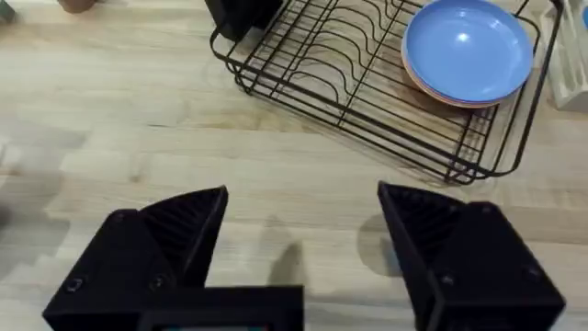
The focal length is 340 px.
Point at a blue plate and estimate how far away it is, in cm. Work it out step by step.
Location: (469, 46)
Endpoints: (401, 54), (533, 54)
Size in the image = 533 - 401 = 132 px
True size ≈ 18.2 cm
Depth = focal length · true size / size in the image = 340 · 18.2 / 132 = 46.9 cm
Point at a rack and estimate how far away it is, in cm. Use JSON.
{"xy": [367, 84], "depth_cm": 51.4}
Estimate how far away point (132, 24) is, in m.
0.573
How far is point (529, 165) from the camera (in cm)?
46.6
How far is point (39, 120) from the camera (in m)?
0.504
